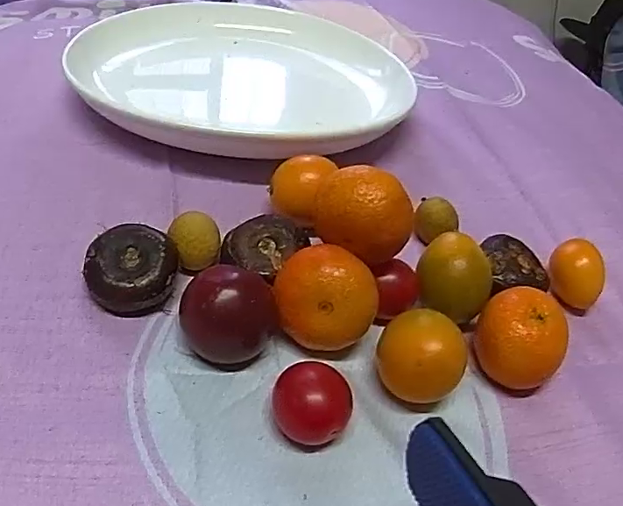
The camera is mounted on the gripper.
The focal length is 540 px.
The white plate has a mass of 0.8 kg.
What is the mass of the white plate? 0.8 kg
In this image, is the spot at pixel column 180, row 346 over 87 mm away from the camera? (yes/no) yes
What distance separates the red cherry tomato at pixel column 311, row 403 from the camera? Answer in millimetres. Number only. 185
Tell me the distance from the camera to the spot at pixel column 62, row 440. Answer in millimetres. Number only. 173
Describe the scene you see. An assortment of round produce in orange, red, dark purple and brown is gathered on a pink-purple tablecloth with a pale circle printed on it. An empty white oval plate sits behind the produce. Part of a blue and black gripper shows at the bottom edge.
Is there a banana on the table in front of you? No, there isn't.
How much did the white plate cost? I can't tell the plate's price from a photo.
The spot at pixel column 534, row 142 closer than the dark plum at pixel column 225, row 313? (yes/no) no
